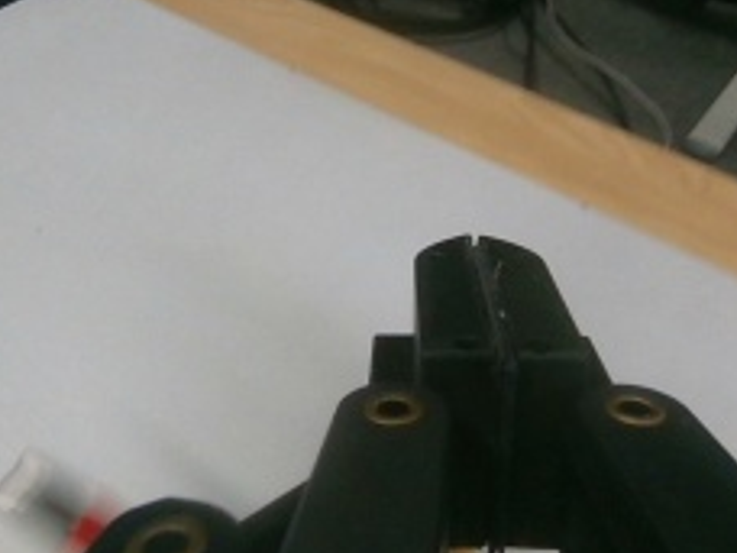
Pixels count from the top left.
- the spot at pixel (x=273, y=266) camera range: 13.1 in
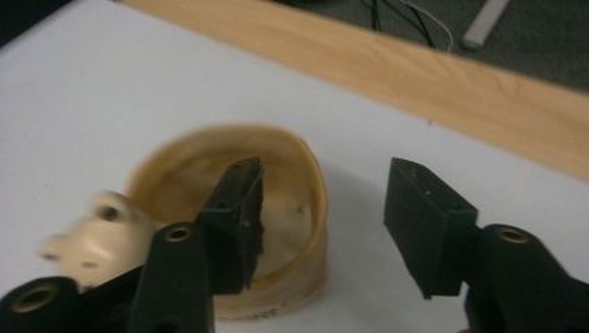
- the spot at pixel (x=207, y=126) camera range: 9.1 in
